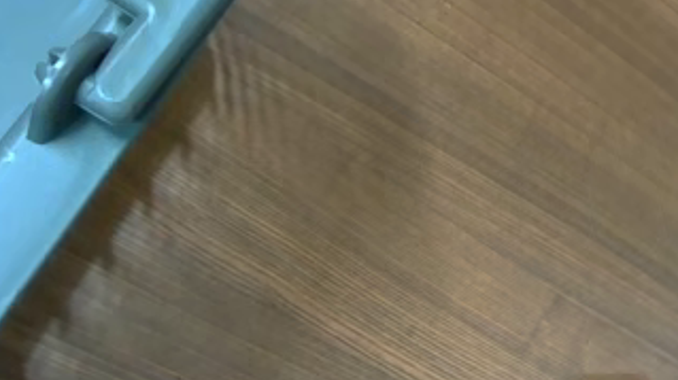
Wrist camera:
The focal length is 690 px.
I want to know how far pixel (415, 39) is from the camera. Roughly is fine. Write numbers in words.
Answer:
Four hundred fifty-five millimetres
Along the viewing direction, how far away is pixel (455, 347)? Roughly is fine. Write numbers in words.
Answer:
Four hundred twenty-five millimetres
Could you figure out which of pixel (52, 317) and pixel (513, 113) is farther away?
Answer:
Pixel (513, 113)
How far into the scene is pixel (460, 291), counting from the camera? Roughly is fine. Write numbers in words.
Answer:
Four hundred thirty-one millimetres
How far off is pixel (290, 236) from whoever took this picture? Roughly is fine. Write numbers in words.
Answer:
Four hundred fourteen millimetres
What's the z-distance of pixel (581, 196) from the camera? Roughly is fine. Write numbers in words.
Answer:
Four hundred sixty-four millimetres
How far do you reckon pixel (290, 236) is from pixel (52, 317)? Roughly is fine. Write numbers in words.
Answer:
One hundred twenty-nine millimetres
